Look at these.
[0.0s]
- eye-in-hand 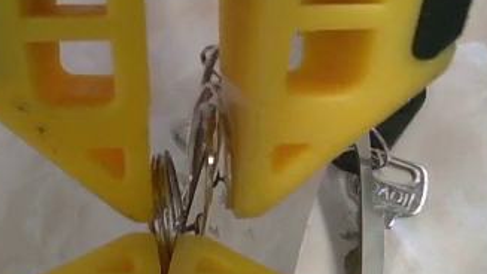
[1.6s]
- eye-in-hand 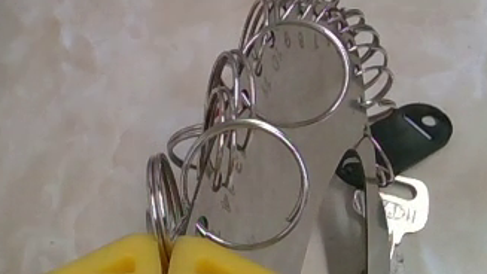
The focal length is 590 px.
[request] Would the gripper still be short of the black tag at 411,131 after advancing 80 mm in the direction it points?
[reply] Yes
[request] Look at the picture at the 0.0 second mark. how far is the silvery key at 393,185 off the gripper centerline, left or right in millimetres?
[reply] Right by 81 mm
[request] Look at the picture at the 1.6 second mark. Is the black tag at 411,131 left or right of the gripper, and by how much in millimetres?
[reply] Right by 89 mm
